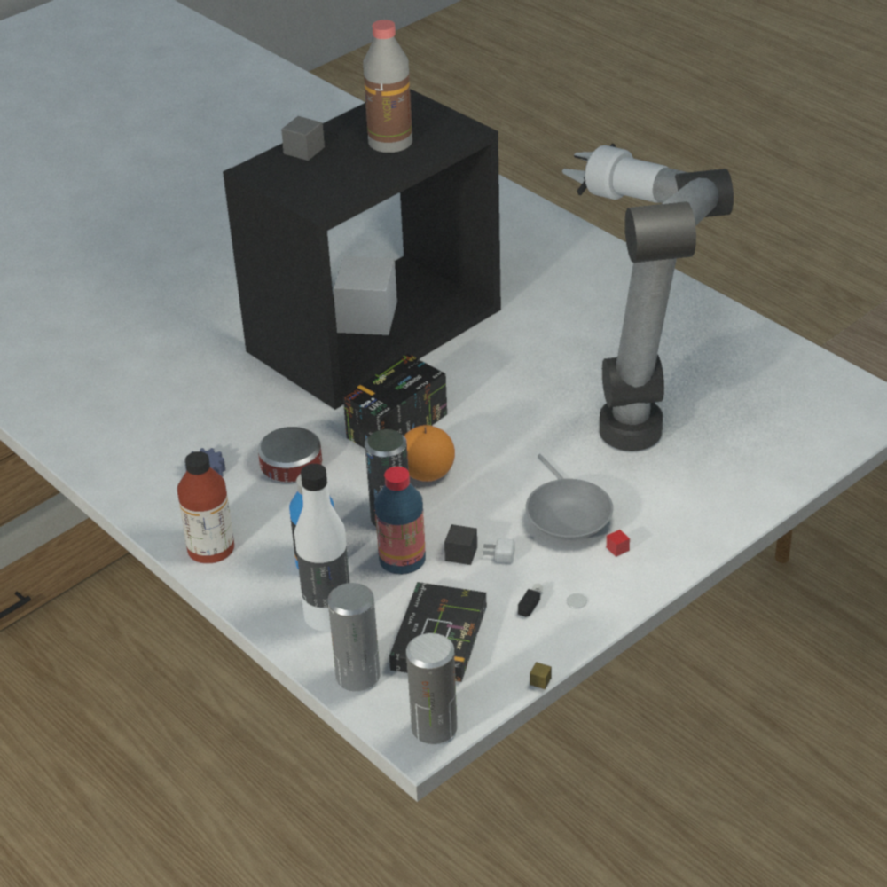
Question: Does point (x=508, y=175) appear closer to the camera than the plug located at (x=529, y=600) in this picture?
Answer: No

Question: Does point (x=153, y=776) appear closer to the camera than the bowl located at (x=569, y=508) in this picture?
Answer: No

Question: Does point (x=449, y=468) appear closer to the camera than the can located at (x=354, y=636) in this picture?
Answer: No

Question: How far is it from point (x=449, y=468) over to the plug located at (x=529, y=600) in feet? Reply in plain English.
Answer: Best guess: 0.9 feet.

Question: the depth at the bottle located at (x=319, y=547) in feet? Reply in plain English.
Answer: 6.9 feet.

